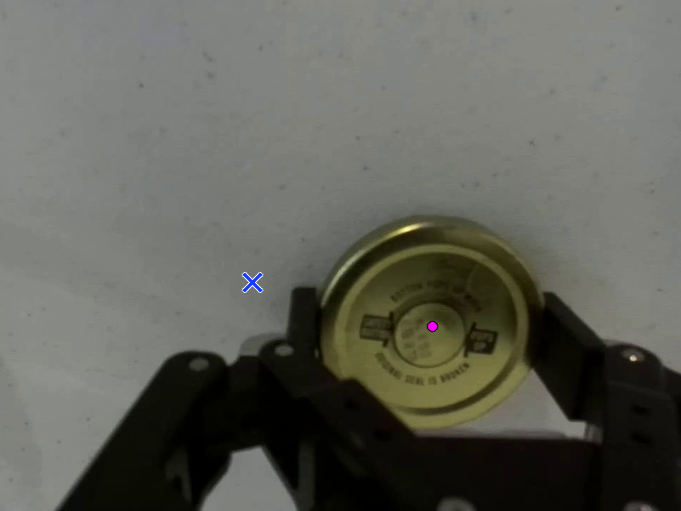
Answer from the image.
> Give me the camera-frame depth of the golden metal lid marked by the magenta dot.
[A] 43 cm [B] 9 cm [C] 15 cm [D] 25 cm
[C]
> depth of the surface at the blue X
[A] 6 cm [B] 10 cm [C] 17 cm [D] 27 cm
[C]
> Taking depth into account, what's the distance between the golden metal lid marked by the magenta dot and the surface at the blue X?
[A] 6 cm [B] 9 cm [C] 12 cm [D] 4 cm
[A]
